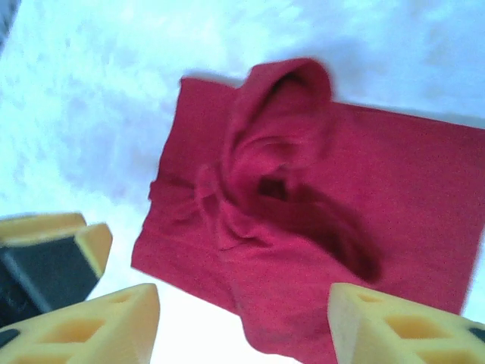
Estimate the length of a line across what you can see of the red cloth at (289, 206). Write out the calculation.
Physical span ≈ 30.0 cm
Edges: (159, 169), (474, 259)
Apparent span = sqrt((474 - 159)^2 + (259 - 169)^2) = 328 px
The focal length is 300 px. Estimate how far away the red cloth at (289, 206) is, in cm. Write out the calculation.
Depth = focal length * physical span / apparent span = 300 * 30.0 / 328 = 27.4 cm
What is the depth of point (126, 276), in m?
0.337
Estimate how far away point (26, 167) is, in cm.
39.1
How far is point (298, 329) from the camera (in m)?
0.236
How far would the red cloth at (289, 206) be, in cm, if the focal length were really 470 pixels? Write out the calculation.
Depth = focal length * physical span / apparent span = 470 * 30.0 / 328 = 43.0 cm
